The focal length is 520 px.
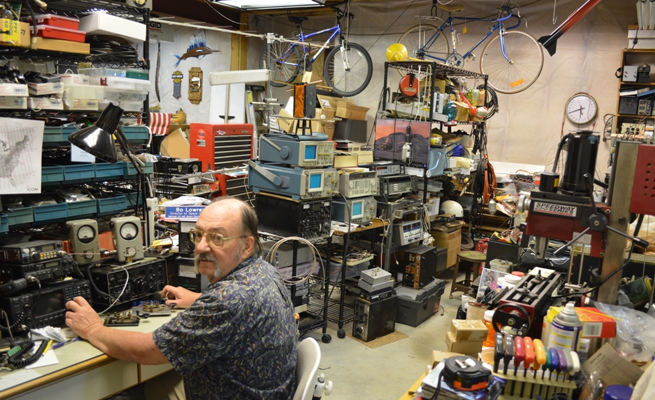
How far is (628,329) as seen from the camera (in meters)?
1.77

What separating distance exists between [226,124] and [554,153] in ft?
13.7

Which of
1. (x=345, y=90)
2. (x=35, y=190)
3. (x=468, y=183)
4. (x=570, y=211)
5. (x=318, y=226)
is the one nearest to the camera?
(x=570, y=211)

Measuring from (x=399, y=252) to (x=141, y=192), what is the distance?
2884 mm

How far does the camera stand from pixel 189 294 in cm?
253

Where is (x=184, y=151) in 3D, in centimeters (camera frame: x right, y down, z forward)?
(-190, -65, 687)

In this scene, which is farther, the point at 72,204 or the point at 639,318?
the point at 72,204

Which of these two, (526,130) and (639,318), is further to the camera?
(526,130)

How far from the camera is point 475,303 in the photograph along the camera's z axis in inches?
83.4

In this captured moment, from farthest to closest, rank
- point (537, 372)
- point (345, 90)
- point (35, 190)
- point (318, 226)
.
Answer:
1. point (345, 90)
2. point (318, 226)
3. point (35, 190)
4. point (537, 372)

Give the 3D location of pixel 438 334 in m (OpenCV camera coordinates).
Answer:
(0.95, 1.16, 4.43)

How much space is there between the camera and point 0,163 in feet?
7.54

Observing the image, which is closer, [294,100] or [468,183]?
[294,100]

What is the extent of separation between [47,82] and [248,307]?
5.03 feet

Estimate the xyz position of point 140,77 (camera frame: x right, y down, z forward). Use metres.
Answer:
(-1.05, -0.69, 2.88)

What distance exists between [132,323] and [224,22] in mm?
7188

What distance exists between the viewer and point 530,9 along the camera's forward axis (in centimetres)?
665

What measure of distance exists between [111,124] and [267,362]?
135 cm

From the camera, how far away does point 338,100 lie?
7033 mm

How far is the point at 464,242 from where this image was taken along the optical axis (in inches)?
251

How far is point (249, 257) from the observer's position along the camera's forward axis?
1970mm

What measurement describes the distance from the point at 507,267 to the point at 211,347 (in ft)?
8.86

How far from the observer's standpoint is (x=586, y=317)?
1.62m
